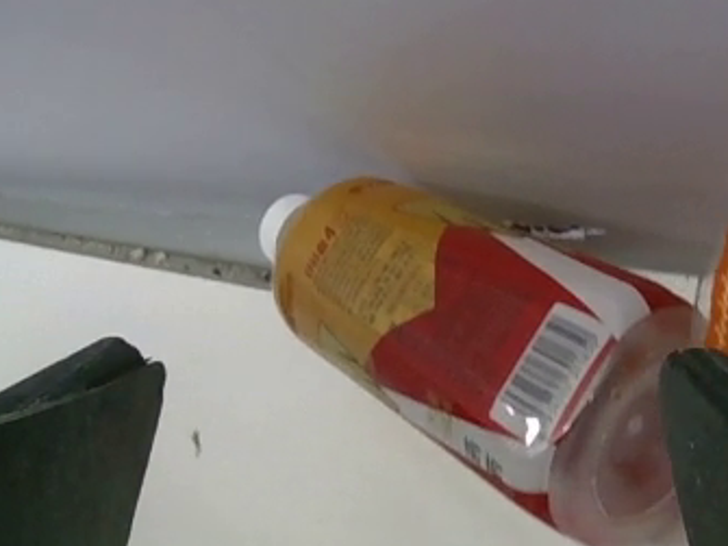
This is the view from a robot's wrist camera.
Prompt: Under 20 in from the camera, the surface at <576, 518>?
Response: Yes.

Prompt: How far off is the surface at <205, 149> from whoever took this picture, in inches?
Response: 15.6 in.

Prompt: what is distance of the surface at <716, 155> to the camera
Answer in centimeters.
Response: 23.0 cm.

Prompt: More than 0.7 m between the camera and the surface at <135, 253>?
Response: No.

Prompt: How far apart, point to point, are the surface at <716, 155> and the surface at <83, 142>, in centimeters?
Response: 32.8 cm.

